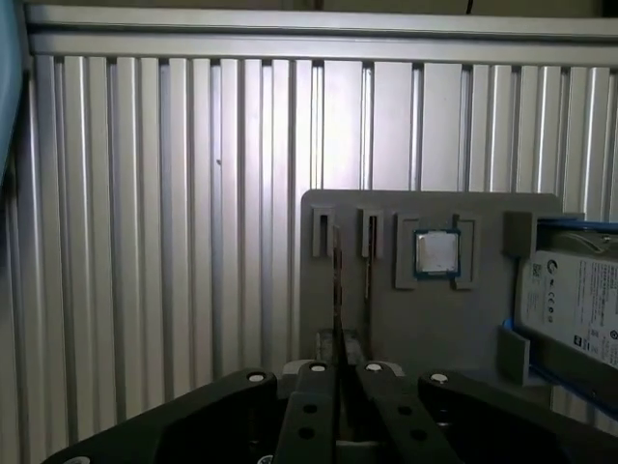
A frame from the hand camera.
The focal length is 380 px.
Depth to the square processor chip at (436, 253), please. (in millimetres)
287 mm
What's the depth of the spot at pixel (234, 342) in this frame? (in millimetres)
308 mm
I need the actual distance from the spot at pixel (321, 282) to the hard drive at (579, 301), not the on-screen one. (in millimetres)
170 mm
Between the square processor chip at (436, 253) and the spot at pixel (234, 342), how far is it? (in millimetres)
174 mm
